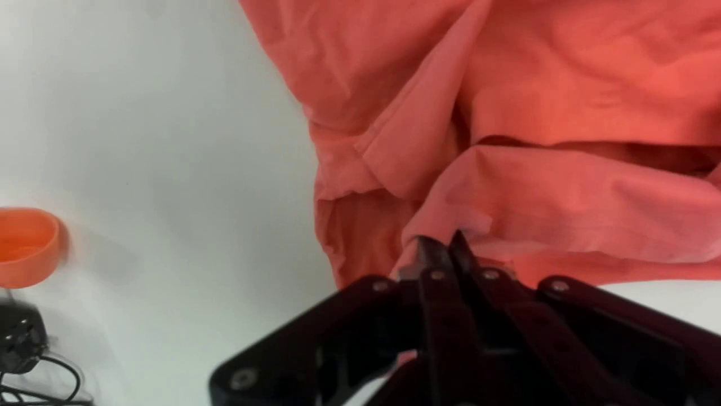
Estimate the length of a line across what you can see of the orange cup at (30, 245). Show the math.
Physical size ≈ 6.3 cm
Edges: (30, 208), (30, 285)
Apparent size = 285 − 208 = 77 px
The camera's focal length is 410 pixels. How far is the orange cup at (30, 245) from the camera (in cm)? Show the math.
Distance from the camera = focal length × physical size ÷ apparent size = 410 × 6.3 ÷ 77 = 33.5 cm
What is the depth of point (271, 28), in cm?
22.4
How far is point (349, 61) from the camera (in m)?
0.215
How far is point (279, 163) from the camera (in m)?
0.286
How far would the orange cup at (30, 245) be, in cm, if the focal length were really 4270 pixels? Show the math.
Distance from the camera = focal length × physical size ÷ apparent size = 4270 × 6.3 ÷ 77 = 349.4 cm
